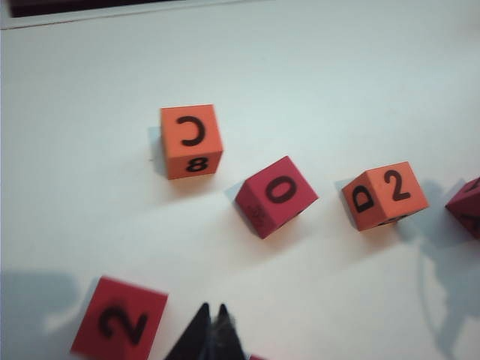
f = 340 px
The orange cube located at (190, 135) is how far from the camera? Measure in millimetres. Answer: The orange cube located at (190, 135) lies at roughly 308 millimetres from the camera.
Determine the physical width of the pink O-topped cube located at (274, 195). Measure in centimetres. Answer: To fit around the pink O-topped cube located at (274, 195), the fingers should spread 6.8 centimetres.
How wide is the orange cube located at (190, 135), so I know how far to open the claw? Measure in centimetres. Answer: The breadth of the orange cube located at (190, 135) is about 5.2 centimetres.
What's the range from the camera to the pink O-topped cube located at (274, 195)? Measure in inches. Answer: Seen from the camera, the pink O-topped cube located at (274, 195) lies at a depth of 11.9 inches.
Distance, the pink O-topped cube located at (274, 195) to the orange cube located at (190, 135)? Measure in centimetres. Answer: The actual distance between the pink O-topped cube located at (274, 195) and the orange cube located at (190, 135) is close to 9.3 centimetres.
